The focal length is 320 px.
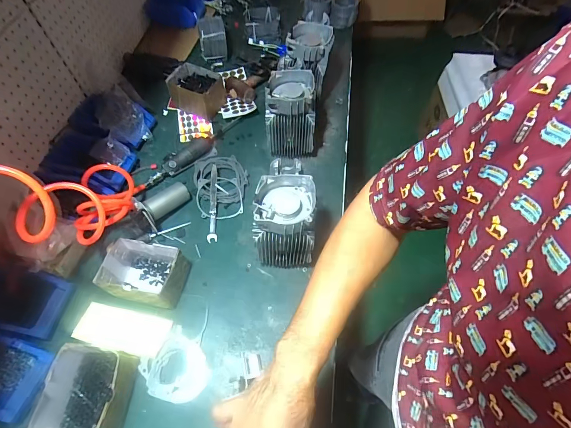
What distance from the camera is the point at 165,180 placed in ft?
2.757

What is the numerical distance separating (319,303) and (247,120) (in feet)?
2.399

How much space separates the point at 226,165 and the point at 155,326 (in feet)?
1.406

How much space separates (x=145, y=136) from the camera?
88.2 centimetres

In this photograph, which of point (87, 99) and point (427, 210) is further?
point (87, 99)

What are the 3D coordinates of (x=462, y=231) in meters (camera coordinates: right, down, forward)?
(0.146, 0.014, 0.266)

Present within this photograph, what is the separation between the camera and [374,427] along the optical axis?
96.1 centimetres

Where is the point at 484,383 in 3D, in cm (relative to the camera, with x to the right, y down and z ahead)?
(13.4, 11.4, 21.9)

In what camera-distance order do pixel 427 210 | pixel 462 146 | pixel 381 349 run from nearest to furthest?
pixel 462 146, pixel 427 210, pixel 381 349

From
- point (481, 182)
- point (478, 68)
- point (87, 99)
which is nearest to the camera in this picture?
point (481, 182)

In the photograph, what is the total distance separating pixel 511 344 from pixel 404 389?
0.715 ft

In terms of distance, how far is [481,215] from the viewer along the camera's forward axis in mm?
244

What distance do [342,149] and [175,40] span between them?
831mm

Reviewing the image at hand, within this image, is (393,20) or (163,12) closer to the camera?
(163,12)

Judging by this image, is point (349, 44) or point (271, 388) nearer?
point (271, 388)

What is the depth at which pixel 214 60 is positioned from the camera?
1067mm

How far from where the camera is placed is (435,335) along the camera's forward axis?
342mm

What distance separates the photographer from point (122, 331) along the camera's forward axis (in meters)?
0.661

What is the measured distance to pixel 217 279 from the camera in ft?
2.404

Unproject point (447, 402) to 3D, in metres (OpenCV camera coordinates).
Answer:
(0.144, 0.167, 0.287)

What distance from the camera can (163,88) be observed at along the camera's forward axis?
1.022 metres

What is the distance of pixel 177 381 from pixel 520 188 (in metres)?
0.644

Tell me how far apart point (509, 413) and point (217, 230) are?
670mm
